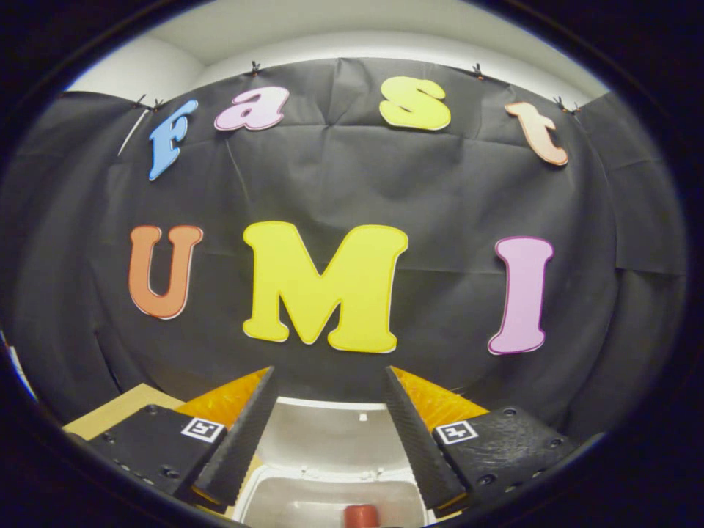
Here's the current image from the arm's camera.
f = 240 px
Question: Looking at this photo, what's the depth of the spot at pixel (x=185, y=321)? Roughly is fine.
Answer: 19 in

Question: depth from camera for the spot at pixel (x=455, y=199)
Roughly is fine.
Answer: 19 in

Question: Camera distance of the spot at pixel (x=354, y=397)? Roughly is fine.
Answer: 19 in

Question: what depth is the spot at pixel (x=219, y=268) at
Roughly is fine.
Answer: 20 in

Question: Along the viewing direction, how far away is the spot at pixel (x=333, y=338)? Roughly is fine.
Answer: 19 in

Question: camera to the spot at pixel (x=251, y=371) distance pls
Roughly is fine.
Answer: 19 in

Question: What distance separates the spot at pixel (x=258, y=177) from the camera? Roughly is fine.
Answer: 20 in

